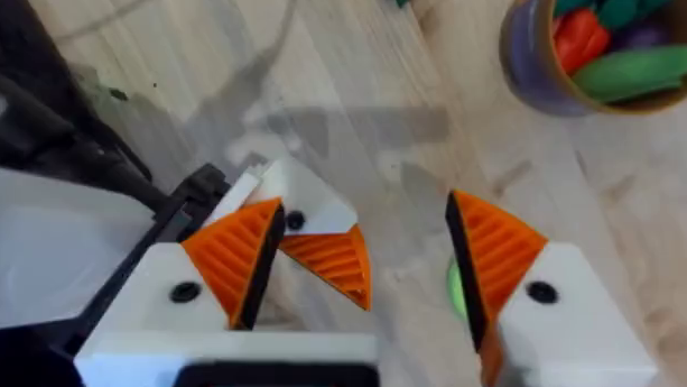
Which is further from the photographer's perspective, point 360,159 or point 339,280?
point 360,159

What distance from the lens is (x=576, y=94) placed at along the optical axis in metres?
0.29

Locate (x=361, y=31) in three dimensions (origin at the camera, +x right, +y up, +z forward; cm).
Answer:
(1.6, 14.3, 35.9)

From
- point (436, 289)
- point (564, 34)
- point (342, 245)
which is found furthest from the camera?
point (436, 289)

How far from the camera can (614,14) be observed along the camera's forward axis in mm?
305

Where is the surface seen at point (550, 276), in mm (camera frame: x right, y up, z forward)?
(58, -23, 114)

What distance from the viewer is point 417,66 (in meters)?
0.37

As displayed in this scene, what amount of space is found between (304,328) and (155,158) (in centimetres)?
21.3

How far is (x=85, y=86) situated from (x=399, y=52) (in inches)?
10.82

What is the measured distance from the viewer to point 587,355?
0.09 meters

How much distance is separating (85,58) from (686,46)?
46.7cm

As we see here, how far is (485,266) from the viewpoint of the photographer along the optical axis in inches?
4.90

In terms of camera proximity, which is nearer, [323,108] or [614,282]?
[323,108]

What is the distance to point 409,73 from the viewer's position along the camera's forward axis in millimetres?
368

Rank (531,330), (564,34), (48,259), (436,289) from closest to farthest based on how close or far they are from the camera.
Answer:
1. (531,330)
2. (48,259)
3. (564,34)
4. (436,289)

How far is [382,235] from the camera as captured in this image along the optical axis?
1.293 feet

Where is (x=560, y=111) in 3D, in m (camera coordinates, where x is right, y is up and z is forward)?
(0.206, 0.078, 0.383)

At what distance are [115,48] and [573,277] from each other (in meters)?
0.38

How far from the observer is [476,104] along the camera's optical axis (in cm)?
37.7

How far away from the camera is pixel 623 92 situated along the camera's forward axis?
1.000ft

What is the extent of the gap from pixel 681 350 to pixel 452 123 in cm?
35.4

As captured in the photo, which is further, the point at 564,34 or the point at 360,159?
the point at 360,159
